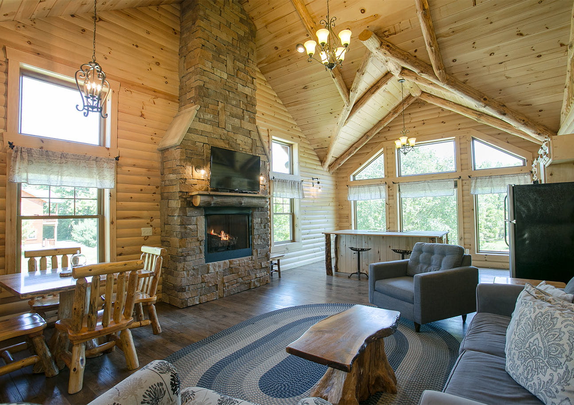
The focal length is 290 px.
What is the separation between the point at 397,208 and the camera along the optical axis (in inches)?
309

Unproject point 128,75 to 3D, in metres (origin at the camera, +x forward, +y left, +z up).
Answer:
(4.14, 2.26, 1.82)

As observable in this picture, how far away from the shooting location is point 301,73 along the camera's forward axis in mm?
6121

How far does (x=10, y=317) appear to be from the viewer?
3057 millimetres

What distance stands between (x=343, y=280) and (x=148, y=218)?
363 cm

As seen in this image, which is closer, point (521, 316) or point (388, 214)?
point (521, 316)

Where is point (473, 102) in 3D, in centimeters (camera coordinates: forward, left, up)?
(523, -335, 180)

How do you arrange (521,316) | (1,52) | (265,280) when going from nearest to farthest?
1. (521,316)
2. (1,52)
3. (265,280)

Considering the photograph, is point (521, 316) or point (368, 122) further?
point (368, 122)

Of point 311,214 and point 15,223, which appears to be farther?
point 311,214

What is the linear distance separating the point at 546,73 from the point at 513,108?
2.94 feet

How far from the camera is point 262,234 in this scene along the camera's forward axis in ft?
17.9

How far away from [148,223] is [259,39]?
4122mm

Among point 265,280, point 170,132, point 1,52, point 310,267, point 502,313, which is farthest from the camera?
point 310,267

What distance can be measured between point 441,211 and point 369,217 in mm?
1888

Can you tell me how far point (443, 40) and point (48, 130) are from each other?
5.68 meters

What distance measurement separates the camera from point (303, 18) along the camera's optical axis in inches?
189

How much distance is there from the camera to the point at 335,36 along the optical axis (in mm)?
4547

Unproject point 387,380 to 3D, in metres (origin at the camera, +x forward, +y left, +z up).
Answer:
(2.15, -0.75, -1.32)

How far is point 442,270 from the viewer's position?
3.37 meters

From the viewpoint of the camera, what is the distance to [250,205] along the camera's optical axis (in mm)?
5074

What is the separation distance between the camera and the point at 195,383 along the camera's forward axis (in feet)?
7.52

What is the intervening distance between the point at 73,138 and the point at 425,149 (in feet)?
24.6
